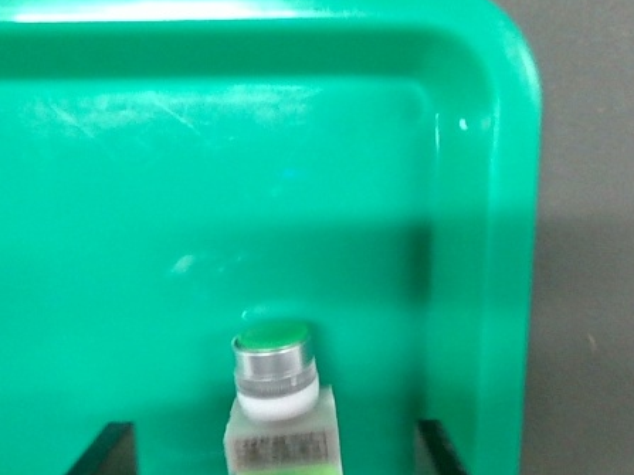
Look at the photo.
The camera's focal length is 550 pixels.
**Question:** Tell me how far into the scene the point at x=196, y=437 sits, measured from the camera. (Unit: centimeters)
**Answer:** Maybe 20.4 centimeters.

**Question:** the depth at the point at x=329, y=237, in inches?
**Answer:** It's about 7.6 inches away.

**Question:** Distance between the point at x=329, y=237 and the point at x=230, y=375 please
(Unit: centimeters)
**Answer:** They're about 6.3 centimeters apart.

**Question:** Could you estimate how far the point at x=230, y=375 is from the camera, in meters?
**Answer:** Approximately 0.200 meters.

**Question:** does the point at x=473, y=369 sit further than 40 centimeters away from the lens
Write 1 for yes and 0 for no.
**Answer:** 0

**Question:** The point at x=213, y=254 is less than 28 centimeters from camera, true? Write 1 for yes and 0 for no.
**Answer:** 1

